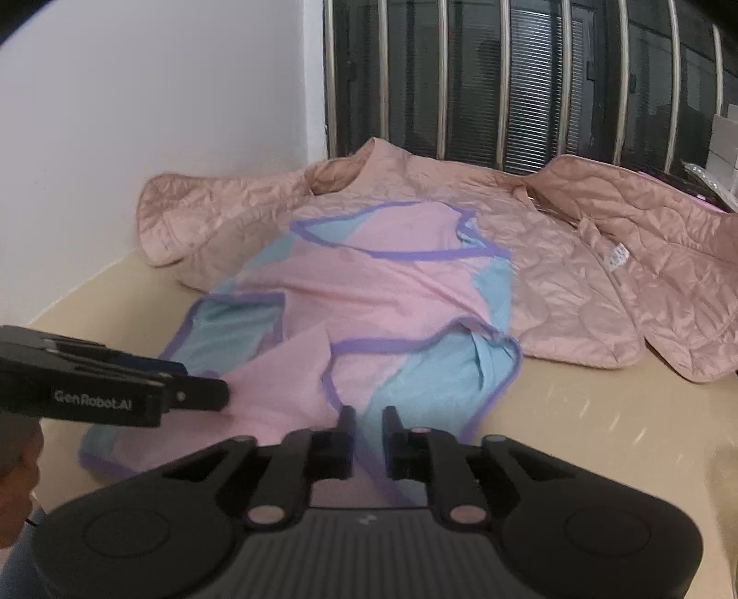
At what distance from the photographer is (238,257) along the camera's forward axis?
379mm

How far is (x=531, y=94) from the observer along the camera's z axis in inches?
23.46

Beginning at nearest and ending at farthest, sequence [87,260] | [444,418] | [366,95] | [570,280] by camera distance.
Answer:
[444,418], [570,280], [87,260], [366,95]

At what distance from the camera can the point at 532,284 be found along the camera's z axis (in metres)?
0.330

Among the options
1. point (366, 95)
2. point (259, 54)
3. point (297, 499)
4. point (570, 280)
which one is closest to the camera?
point (297, 499)

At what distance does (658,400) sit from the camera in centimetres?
20.3

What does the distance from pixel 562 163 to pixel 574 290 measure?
0.298 meters

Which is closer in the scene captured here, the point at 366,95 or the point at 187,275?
the point at 187,275

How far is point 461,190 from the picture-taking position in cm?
62.6

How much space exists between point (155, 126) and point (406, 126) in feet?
1.905

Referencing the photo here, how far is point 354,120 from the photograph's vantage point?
0.805 m

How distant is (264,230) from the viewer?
44.5cm

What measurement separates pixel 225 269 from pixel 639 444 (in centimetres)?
42.1

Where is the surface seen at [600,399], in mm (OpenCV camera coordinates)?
(169, 48, 211)

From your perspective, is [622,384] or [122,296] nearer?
[622,384]

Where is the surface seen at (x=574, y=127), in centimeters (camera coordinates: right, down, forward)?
(46.7, -47.5, 58.5)

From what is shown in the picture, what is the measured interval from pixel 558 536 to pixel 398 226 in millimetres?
451

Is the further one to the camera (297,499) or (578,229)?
(578,229)

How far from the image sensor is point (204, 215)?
53.3 cm

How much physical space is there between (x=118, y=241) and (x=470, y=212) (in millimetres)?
571

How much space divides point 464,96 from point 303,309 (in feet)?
2.325

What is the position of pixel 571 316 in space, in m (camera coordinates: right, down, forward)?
(0.188, -0.016, 0.286)

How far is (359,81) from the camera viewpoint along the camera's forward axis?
728 millimetres
